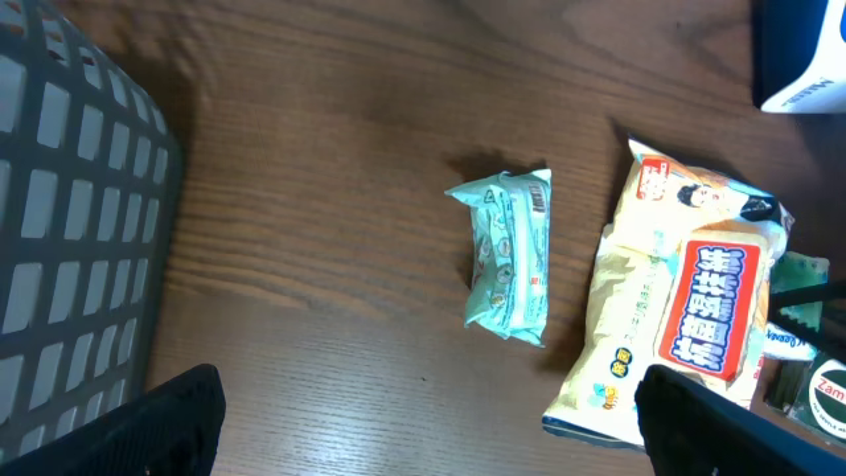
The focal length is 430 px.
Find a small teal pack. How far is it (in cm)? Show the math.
Position in the image: (506, 198)
Endpoints: (498, 175), (498, 333)
Span in pixels = 333 − 175 = 158 px
Physical span ≈ 10.6 cm
Depth = focal length × physical span / span in pixels = 430 × 10.6 / 158 = 28.8 cm
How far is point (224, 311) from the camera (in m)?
0.308
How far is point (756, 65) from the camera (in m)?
0.342
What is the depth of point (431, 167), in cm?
32.2
